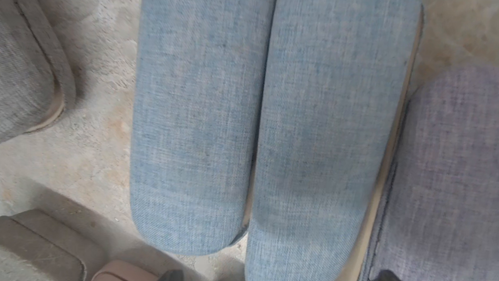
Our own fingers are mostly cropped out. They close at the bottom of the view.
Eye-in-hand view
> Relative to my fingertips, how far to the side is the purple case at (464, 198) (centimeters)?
7.5 centimeters right.
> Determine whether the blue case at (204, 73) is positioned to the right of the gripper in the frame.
Nope.
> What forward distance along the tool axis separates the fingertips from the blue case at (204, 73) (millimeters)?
53 millimeters.
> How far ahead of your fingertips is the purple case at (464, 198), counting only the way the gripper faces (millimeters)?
23 millimeters.
